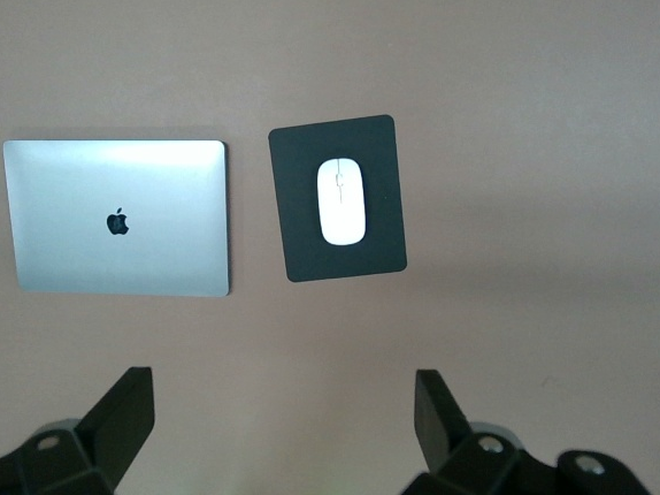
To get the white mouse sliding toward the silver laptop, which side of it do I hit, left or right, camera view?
Right

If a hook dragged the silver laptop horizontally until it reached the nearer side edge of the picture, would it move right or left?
Left

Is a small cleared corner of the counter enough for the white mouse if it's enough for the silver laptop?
Yes

